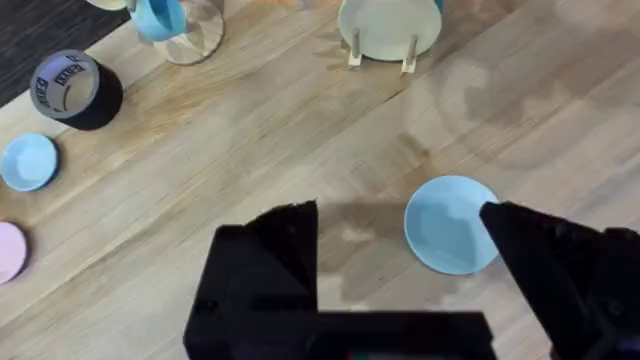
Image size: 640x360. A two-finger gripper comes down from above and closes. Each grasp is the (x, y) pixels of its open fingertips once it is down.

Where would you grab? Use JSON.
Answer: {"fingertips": [[56, 129], [70, 107]]}

